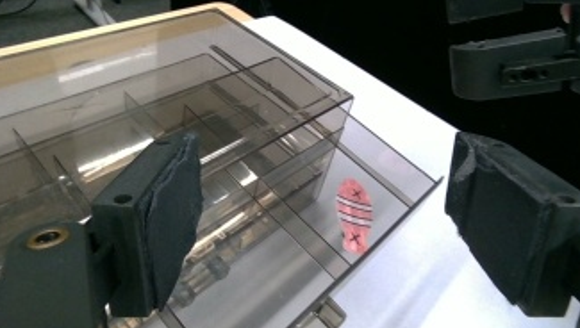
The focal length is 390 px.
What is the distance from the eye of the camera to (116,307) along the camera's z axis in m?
0.077

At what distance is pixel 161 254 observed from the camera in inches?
3.17

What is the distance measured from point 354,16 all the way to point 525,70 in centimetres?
100.7

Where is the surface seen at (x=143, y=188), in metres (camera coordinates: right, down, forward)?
(-0.028, 0.005, 0.076)

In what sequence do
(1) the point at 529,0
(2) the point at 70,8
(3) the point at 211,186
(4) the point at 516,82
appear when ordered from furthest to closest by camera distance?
(2) the point at 70,8 → (1) the point at 529,0 → (3) the point at 211,186 → (4) the point at 516,82

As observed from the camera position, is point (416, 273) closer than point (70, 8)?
Yes

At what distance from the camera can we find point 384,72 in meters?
1.041

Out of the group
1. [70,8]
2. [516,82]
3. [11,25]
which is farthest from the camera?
[70,8]

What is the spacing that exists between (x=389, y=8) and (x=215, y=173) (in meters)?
0.921

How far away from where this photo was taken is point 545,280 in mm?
72

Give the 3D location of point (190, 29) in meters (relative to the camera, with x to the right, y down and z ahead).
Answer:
(-0.072, -0.098, 0.281)

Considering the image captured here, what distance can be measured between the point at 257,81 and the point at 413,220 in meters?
0.170

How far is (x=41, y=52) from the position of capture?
22.1 cm

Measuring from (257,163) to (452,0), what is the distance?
14.8 cm

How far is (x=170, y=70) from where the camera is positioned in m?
0.288

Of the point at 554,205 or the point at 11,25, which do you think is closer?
the point at 554,205

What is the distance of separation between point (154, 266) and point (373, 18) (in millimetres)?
1053

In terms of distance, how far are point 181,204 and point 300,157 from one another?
0.148 meters

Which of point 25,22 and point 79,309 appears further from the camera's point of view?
point 25,22

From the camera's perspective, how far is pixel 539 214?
0.069m

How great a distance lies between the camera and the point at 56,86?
0.237 meters

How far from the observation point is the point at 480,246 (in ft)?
0.291

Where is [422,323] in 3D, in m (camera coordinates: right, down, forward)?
(0.088, 0.106, 0.256)
